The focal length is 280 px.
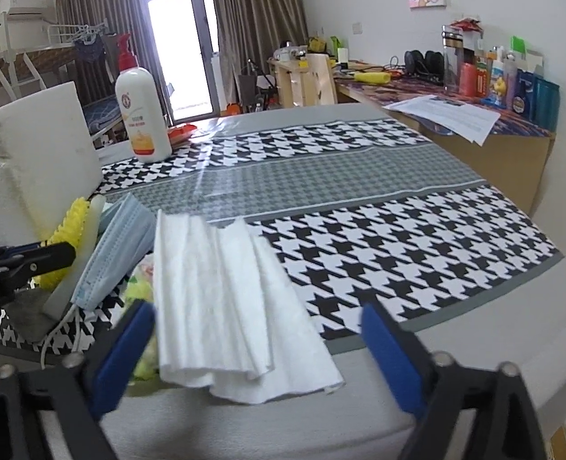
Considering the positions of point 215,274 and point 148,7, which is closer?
point 215,274

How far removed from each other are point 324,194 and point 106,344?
8.25 inches

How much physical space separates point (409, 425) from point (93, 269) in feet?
0.659

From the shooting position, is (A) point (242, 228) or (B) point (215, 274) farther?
(A) point (242, 228)

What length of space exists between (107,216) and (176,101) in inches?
148.98

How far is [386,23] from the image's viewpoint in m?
1.177

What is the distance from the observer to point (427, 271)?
16.2 cm

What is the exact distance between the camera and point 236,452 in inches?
3.47

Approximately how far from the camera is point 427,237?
187mm

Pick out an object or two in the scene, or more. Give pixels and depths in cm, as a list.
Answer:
- cluttered desk (457, 109): 48.9 cm
- folded white paper towel (228, 301): 13.3 cm

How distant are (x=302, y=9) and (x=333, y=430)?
12.329ft

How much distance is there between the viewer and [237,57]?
2.852 m

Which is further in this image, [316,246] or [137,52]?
[137,52]

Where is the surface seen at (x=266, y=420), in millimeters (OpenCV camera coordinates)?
(-5, 84, 101)

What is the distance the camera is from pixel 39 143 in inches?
7.58

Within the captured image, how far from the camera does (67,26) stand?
5.592 feet

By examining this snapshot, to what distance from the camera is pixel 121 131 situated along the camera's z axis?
277.8cm

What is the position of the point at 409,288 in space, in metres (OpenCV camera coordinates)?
(0.078, 0.036, 0.153)
